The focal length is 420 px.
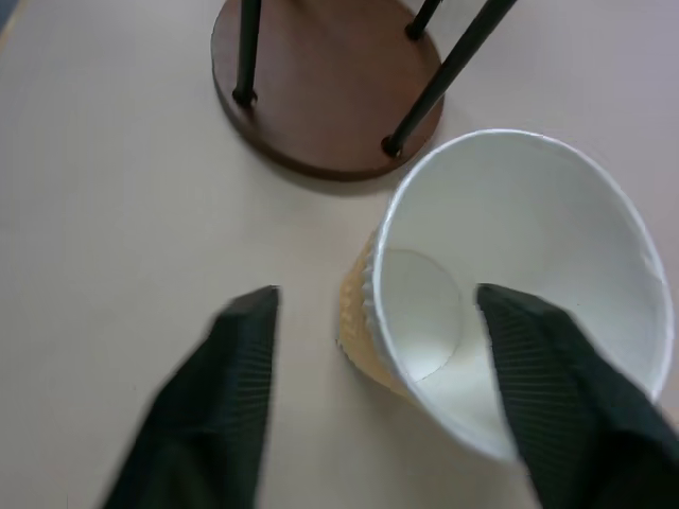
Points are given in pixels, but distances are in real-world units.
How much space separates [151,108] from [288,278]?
0.280ft

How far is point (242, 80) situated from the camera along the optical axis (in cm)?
15.7

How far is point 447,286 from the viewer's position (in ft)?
0.573

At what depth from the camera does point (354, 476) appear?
145 millimetres

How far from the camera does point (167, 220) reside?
0.505 feet

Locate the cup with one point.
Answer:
[483, 387]

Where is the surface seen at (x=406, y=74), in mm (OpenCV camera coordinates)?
(33, -83, 190)

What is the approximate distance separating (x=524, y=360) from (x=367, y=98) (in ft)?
0.451

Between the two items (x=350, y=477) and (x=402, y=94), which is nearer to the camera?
(x=350, y=477)

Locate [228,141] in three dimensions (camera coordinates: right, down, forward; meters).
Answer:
(-0.042, -0.046, 0.168)

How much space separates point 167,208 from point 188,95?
4.9 cm

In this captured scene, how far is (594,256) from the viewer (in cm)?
12.9

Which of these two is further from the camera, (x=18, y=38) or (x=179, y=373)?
(x=18, y=38)

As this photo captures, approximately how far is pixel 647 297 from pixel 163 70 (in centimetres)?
18.5

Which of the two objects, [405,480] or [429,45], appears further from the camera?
[429,45]

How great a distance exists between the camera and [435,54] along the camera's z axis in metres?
0.197

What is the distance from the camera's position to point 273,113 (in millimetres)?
168

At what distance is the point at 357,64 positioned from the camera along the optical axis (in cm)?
18.4
